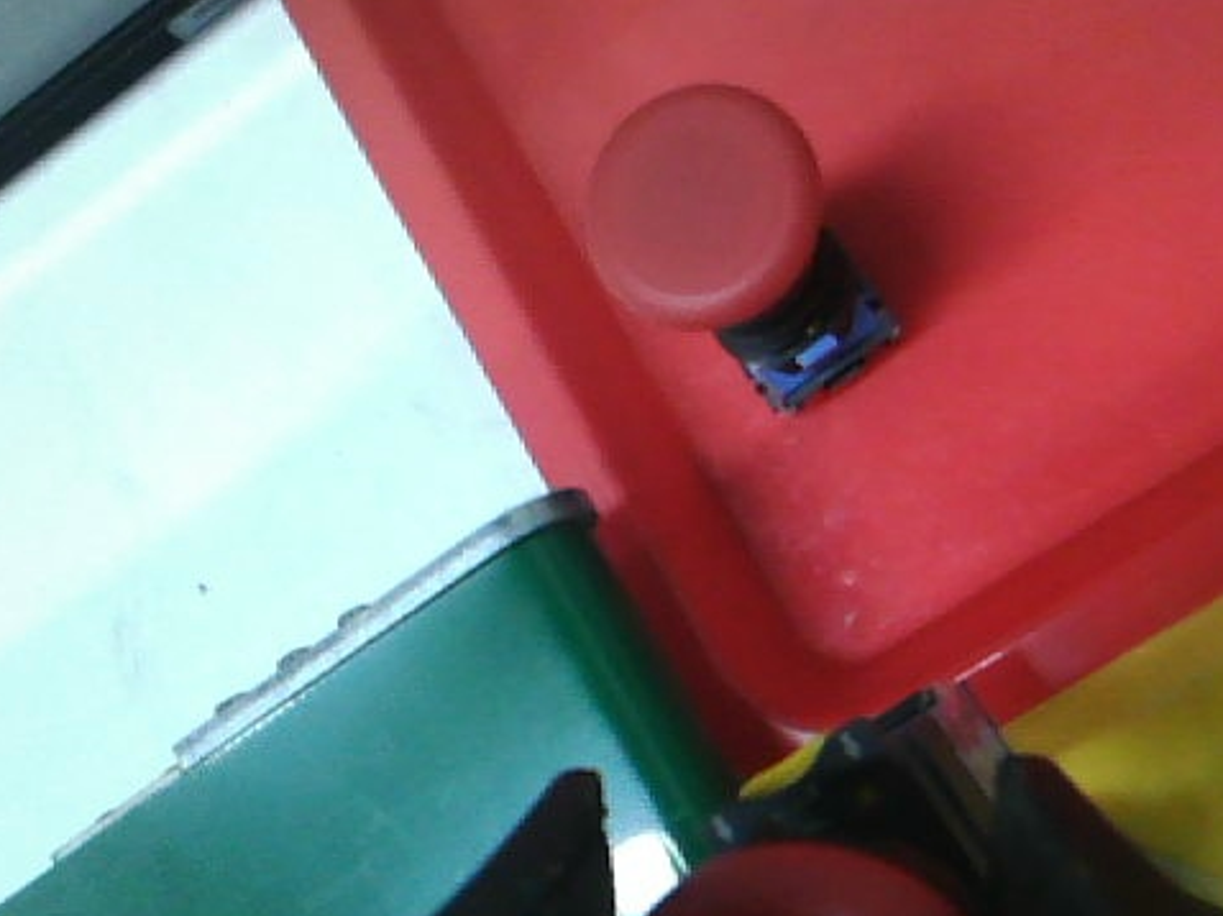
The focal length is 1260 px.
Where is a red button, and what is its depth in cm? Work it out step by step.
Pixel: (704, 193)
Edge pixels: (694, 325), (714, 85)
Size in pixels = √((714 − 694)² + (325 − 85)²) = 241 px
True size ≈ 3.8 cm
Depth = focal length × true size ÷ size in pixels = 1260 × 3.8 ÷ 241 = 19.9 cm
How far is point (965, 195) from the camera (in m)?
0.264
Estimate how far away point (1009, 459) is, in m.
0.255
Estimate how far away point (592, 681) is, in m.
0.204
